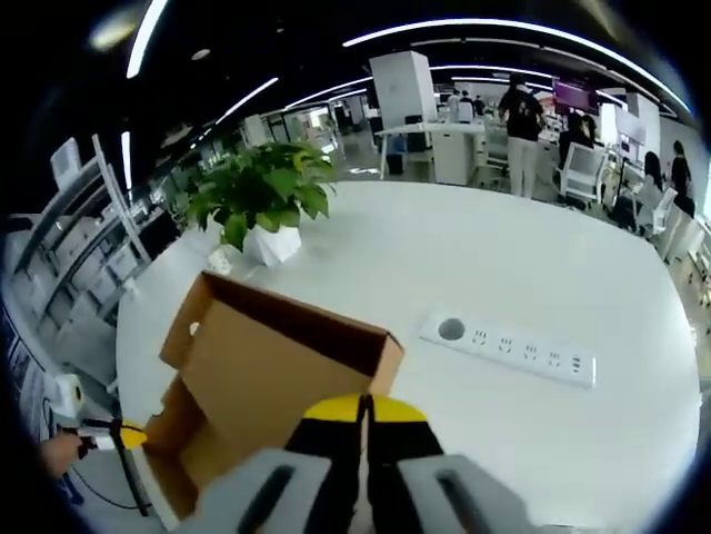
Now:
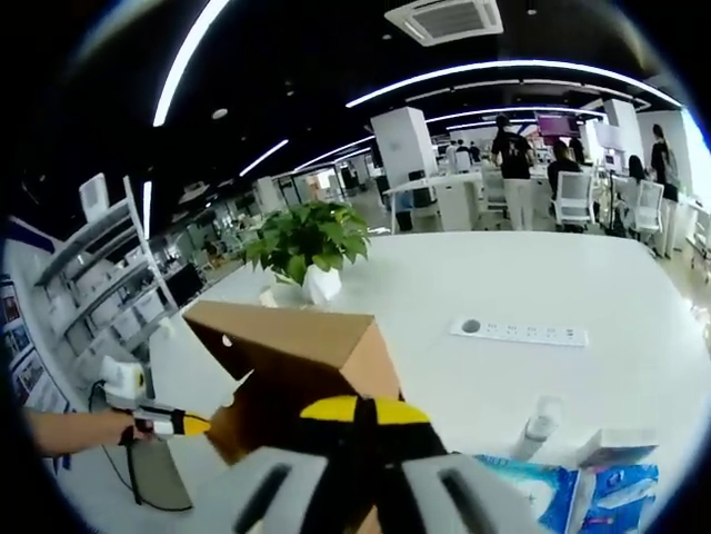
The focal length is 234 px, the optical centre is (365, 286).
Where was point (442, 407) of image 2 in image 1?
hidden
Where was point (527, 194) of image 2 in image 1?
[531, 157]
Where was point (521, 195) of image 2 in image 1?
[525, 157]
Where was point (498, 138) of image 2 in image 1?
[508, 95]
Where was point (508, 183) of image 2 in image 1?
[512, 141]
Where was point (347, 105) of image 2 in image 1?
[344, 44]
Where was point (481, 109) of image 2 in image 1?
[493, 65]
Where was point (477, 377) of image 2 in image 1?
[446, 413]
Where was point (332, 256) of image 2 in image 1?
[284, 212]
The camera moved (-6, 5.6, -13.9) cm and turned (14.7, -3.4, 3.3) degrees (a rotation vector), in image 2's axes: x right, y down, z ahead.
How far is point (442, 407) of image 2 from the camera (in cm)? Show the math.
Match in image 1: hidden, so can't triangulate
Estimated depth ≈ 30.4 cm
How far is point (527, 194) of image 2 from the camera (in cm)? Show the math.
Match in image 1: (531, 157)
Lens distortion: too large to triangulate
Estimated depth ≈ 198.6 cm
